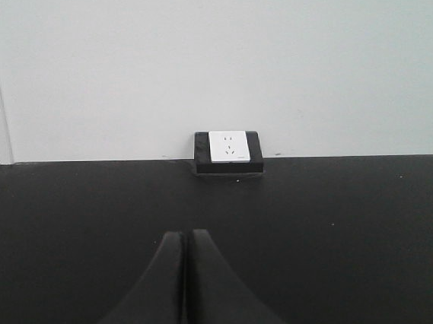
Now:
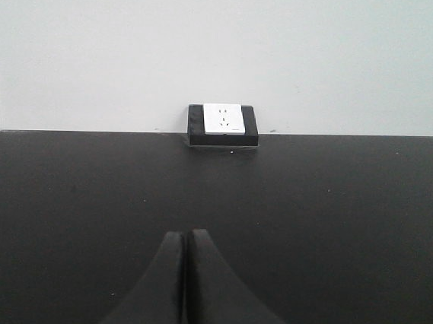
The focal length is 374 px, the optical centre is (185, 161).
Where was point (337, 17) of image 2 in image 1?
[337, 43]
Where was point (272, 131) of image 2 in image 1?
[277, 155]
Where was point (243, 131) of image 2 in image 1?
[248, 159]
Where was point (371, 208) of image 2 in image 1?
[374, 241]
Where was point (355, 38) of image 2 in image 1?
[356, 63]
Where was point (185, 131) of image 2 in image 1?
[192, 157]
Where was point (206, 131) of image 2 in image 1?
[212, 160]
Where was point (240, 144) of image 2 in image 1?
[245, 172]
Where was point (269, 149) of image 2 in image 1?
[274, 174]
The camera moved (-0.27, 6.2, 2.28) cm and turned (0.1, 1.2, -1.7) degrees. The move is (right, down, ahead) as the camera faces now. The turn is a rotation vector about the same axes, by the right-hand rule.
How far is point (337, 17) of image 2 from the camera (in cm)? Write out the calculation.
In image 1: (337, 43)
Lens distortion: small
Corrected for the turn = (337, 43) rotated by (-0.1, -1.2, 1.7) degrees = (331, 49)
Disparity in y = 49 − 17 = 32 px
Pixels from centre = 49 − 161 = -112 px
Depth = (focal length × move down − pixels from centre × move ahead) ÷ disparity = (374 × 6.2 − (-112) × 2.28) ÷ 32 = (2318.8 − (-255.36)) ÷ 32 = 2574.16 ÷ 32 = 80.4 cm
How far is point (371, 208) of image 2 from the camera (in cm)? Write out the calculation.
In image 1: (374, 241)
Lens distortion: small
Corrected for the turn = (374, 241) rotated by (-0.1, -1.2, 1.7) degrees = (362, 246)
Disparity in y = 246 − 208 = 38 px
Pixels from centre = 246 − 161 = 85 px
Depth = (focal length × move down − pixels from centre × move ahead) ÷ disparity = (374 × 6.2 − 85 × 2.28) ÷ 38 = (2318.8 − 193.8) ÷ 38 = 2125 ÷ 38 = 55.9 cm
